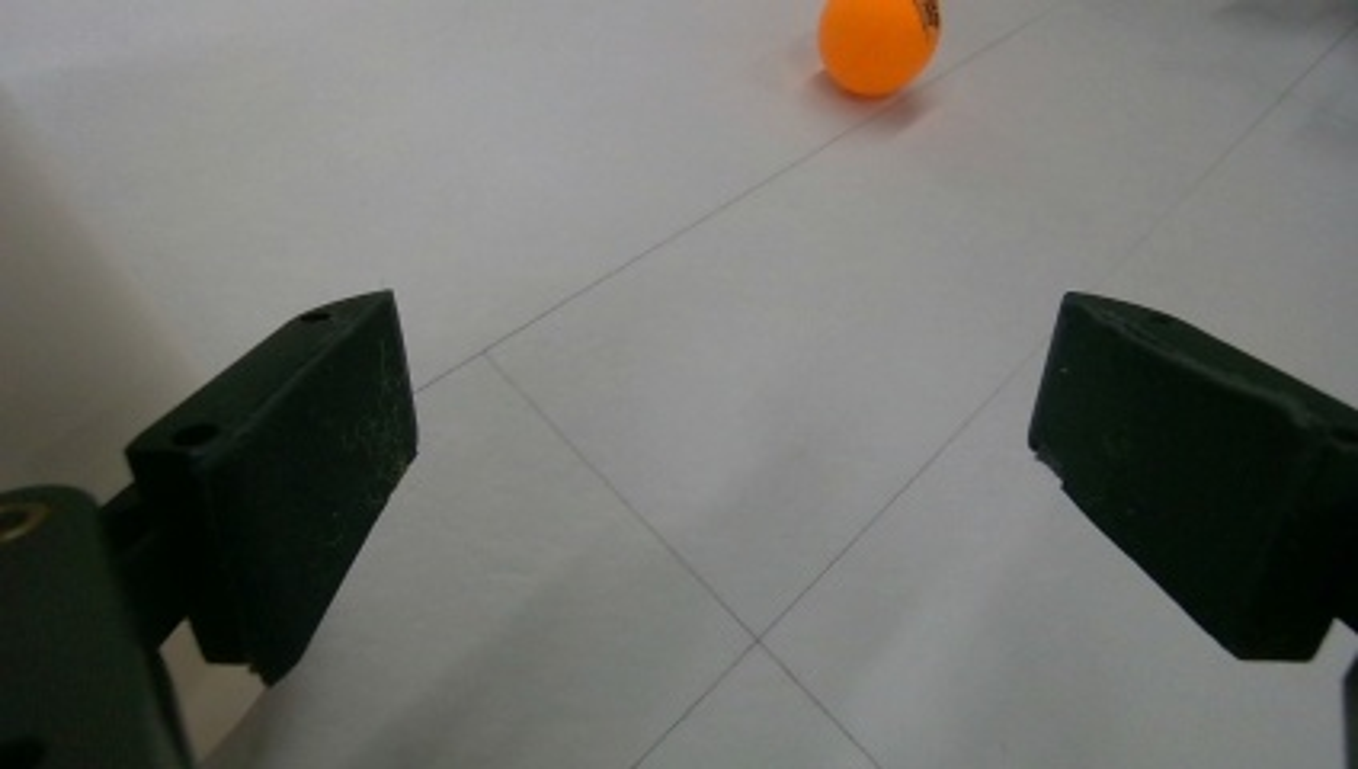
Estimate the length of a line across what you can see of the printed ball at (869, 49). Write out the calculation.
Actual size ≈ 3.7 cm
Edge pixels: (821, 49), (936, 49)
Size in the image = 936 − 821 = 115 px
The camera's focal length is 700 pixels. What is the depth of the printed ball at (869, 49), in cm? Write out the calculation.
Distance from the camera = focal length × actual size / size in the image = 700 × 3.7 / 115 = 22.5 cm
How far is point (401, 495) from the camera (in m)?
0.15
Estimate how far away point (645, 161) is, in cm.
21.8
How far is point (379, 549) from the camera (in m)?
0.14
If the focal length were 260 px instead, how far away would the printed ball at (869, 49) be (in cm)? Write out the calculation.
Distance from the camera = focal length × actual size / size in the image = 260 × 3.7 / 115 = 8.4 cm
